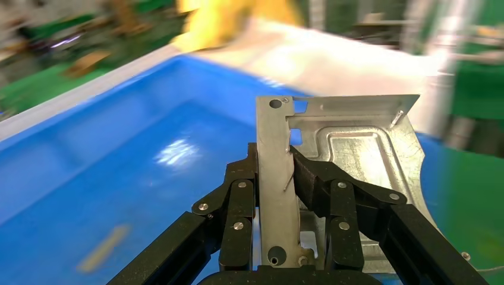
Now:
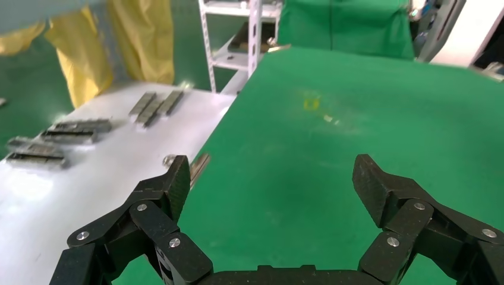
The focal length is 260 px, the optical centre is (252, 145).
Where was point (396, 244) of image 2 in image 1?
on the gripper
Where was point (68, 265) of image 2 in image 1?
on the gripper
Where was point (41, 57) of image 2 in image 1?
hidden
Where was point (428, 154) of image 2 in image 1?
out of view
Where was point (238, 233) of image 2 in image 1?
out of view
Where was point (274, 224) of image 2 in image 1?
out of view
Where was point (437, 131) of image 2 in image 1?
out of view
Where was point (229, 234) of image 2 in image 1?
out of view
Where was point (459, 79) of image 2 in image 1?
out of view
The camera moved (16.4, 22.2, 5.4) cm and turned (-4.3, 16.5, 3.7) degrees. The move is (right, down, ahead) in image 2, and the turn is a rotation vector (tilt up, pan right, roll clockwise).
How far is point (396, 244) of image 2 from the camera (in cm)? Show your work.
Match in image 1: it moves with the camera, so can't triangulate
Depth by eye: about 8.3 cm
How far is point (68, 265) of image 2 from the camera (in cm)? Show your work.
Match in image 1: it moves with the camera, so can't triangulate
Depth by eye: about 8.0 cm
